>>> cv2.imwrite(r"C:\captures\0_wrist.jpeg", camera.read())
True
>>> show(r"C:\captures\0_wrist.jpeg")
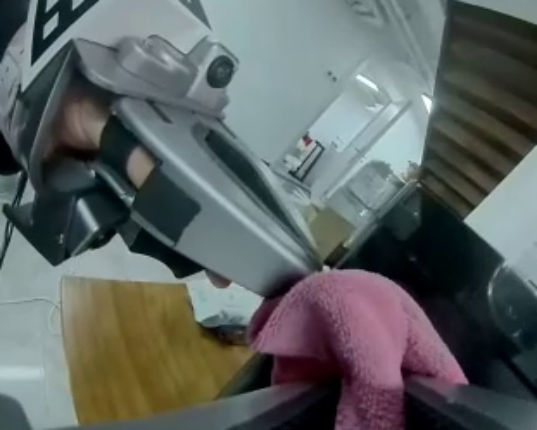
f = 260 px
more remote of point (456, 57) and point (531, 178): point (456, 57)
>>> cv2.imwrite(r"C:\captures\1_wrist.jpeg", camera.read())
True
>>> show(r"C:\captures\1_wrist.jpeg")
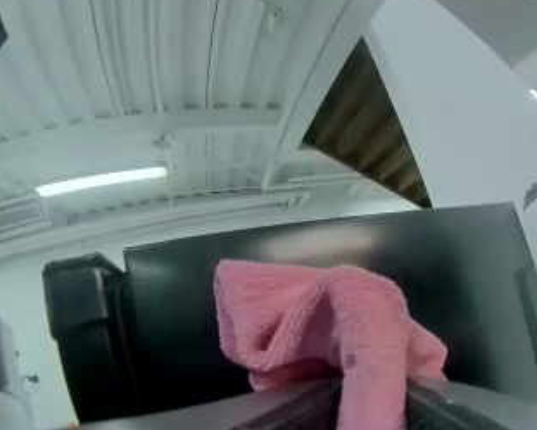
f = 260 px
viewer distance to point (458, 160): 1.16 metres
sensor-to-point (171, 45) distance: 1.76 metres
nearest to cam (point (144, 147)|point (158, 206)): point (144, 147)
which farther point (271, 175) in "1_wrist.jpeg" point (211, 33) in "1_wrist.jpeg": point (271, 175) in "1_wrist.jpeg"
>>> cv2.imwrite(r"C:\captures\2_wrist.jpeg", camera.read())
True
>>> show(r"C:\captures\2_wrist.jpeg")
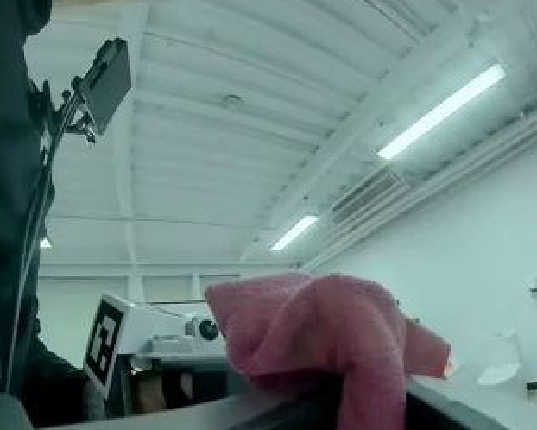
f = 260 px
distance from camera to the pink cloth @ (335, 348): 0.08 metres
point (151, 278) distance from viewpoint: 4.63 metres
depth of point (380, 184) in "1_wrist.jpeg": 2.88 metres
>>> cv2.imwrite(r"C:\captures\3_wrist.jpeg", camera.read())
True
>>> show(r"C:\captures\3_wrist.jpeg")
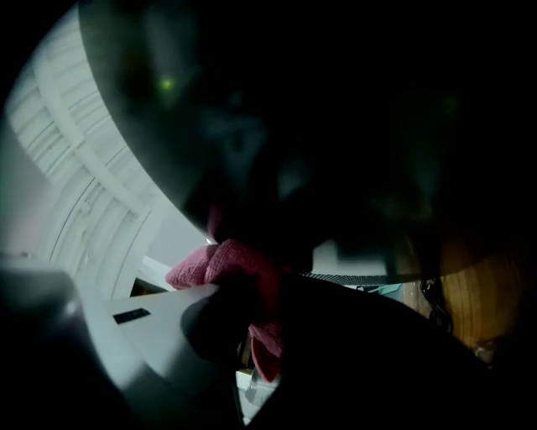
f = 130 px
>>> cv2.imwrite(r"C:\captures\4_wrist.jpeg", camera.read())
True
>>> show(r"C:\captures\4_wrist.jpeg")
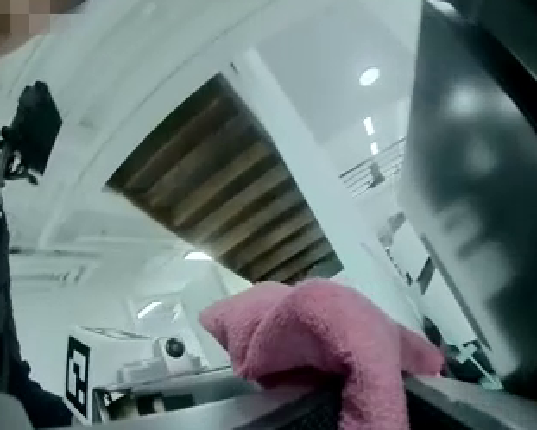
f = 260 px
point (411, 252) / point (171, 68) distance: 1.79 metres
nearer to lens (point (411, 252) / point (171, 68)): point (411, 252)
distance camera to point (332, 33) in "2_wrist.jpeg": 1.57 metres
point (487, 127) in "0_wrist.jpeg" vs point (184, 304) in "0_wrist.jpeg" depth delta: 1.13 metres
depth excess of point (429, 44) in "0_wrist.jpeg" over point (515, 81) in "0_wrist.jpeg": 0.91 metres
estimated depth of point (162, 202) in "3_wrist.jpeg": 1.34 metres
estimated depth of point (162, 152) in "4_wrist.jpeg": 2.14 metres
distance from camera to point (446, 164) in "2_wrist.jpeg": 2.68 metres
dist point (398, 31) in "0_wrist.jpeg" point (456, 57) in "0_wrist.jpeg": 0.92 metres
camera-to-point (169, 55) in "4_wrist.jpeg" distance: 1.58 metres
